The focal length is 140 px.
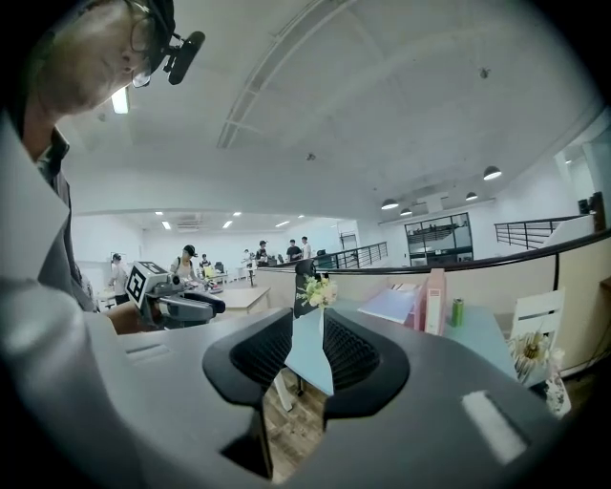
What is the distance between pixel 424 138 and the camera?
2550mm

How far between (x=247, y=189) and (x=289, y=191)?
982 mm

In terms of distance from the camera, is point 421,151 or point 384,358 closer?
point 384,358

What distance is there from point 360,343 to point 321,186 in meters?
4.04

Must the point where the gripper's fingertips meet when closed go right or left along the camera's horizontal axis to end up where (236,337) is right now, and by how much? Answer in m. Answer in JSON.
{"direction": "left", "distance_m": 0.027}

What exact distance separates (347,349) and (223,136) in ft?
9.82

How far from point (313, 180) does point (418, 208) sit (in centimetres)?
521.8

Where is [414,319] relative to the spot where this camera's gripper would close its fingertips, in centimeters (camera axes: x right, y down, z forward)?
(38.3, 23.2, 28.4)

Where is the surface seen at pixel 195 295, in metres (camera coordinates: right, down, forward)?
(-0.220, 0.114, 0.230)

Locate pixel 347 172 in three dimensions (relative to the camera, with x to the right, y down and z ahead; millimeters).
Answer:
(1229, -1999, 4083)

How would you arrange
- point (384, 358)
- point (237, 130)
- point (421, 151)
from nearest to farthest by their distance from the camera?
point (384, 358), point (237, 130), point (421, 151)

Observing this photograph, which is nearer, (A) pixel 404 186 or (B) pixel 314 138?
(B) pixel 314 138

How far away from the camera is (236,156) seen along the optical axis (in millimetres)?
2462

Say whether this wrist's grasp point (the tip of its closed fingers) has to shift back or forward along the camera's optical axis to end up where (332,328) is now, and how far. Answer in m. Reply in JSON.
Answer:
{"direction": "back", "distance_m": 0.020}

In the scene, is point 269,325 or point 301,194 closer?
point 269,325

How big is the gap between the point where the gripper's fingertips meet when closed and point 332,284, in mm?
659

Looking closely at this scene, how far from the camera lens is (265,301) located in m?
1.89

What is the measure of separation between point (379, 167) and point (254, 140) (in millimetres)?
3567

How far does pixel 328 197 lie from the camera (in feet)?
13.12

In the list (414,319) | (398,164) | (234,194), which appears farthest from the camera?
(398,164)

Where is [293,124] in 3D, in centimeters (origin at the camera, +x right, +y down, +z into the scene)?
(-24.7, -211.3, 227.0)

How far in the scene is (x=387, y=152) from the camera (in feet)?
10.55

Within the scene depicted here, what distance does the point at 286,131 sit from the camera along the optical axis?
2401 millimetres

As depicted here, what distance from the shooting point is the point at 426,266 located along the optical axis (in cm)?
80.7

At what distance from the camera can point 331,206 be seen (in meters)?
4.07

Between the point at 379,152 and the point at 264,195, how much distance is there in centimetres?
311.8

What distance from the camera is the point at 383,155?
3332 mm
